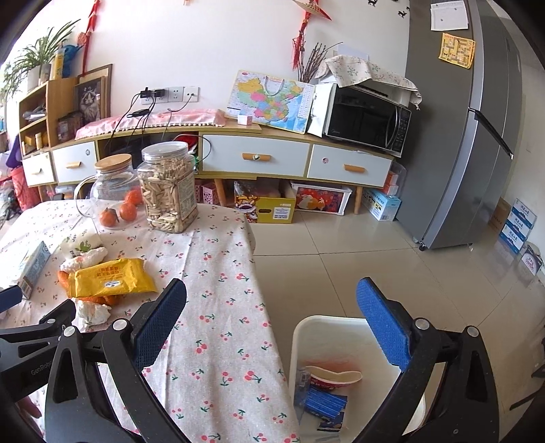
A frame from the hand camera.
> please estimate depth for the white wall at column 211, row 51
77.4 centimeters from the camera.
> What distance is the long wooden sideboard at column 255, row 156 from the camera at?
I'd say 87.0 centimeters.
> Next: the spot at column 223, row 157 or the spot at column 253, row 385, which is closer to the camera?
The spot at column 253, row 385, it seems.
> What is the distance between the camera and the black microwave at column 366, row 119?
I'd say 79.4 centimeters.
> What depth would a depth sensor at the camera report for the spot at column 224, row 197?
Roughly 98.9 centimeters from the viewpoint.
> What's the z-distance of the spot at column 204, row 161 from the camera?
The camera is 84.3 centimeters from the spot at column 204, row 161.
> depth check: the spot at column 342, row 245 vs the spot at column 265, row 180, which is farther
The spot at column 265, row 180, it's more distant.
